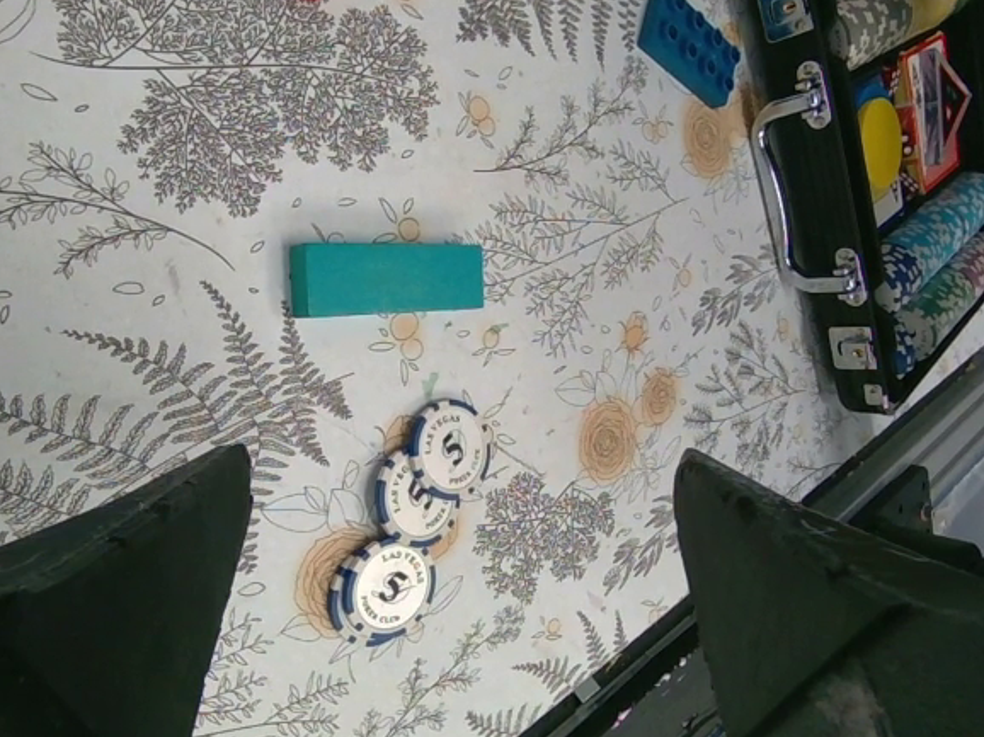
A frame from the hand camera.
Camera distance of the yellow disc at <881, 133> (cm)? 41.3 cm.
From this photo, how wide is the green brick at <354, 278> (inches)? 1.0 in.
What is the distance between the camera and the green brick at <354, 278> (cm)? 25.7 cm.
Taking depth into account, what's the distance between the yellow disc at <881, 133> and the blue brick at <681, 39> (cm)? 14.5 cm.
